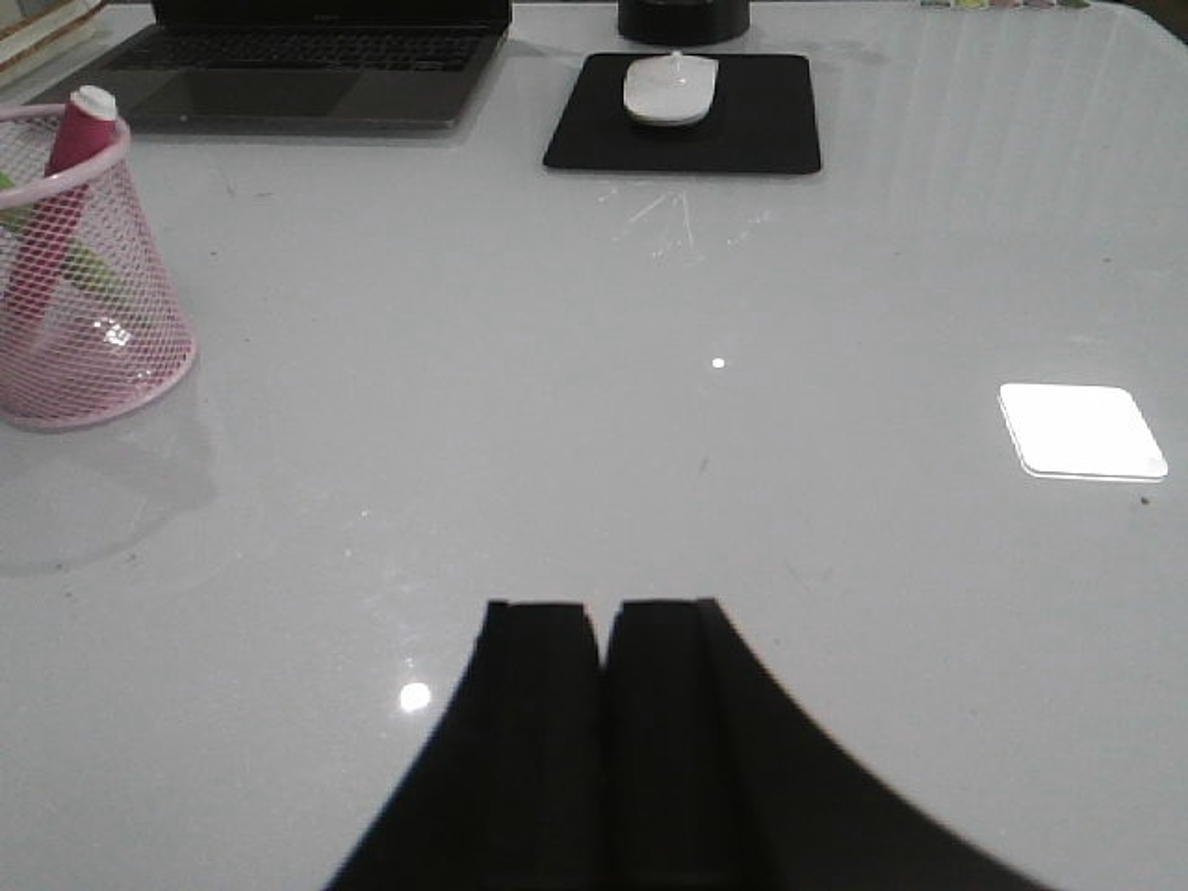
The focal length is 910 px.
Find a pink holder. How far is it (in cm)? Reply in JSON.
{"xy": [97, 342], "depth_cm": 35.4}
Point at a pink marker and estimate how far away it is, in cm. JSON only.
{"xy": [88, 121], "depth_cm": 32.4}
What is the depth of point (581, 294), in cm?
43.6
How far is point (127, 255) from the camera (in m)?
0.352
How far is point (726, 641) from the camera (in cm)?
9.9
